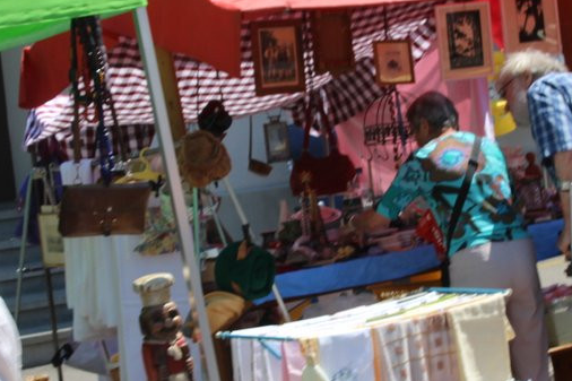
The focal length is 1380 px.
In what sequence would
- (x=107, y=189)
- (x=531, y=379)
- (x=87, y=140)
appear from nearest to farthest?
1. (x=107, y=189)
2. (x=531, y=379)
3. (x=87, y=140)

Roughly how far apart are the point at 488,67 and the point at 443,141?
905 mm

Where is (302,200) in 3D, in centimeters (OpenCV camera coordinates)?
(9, 5, 724)

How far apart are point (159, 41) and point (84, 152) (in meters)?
1.97

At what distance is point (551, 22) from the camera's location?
6677 mm

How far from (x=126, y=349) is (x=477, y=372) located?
1653 millimetres

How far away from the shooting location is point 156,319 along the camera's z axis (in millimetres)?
4417

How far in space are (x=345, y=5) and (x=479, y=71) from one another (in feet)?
4.59

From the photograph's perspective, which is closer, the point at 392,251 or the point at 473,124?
the point at 392,251

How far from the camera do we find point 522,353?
5858 millimetres

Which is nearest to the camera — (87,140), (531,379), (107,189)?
(107,189)

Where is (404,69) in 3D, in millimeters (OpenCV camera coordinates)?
(586, -600, 6850)

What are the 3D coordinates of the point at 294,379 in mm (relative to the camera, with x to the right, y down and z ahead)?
(30, 666, 4888)

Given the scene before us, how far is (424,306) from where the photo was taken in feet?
17.5

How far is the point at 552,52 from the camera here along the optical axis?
6684mm

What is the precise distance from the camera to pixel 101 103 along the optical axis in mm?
4858

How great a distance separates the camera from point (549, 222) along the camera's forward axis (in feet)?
22.1

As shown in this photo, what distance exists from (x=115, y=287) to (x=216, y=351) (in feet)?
2.09

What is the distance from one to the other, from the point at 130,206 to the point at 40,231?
1858mm

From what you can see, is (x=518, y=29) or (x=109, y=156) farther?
(x=518, y=29)

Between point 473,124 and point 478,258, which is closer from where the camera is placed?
point 478,258

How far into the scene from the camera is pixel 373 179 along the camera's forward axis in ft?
27.0

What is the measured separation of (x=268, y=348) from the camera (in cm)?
490
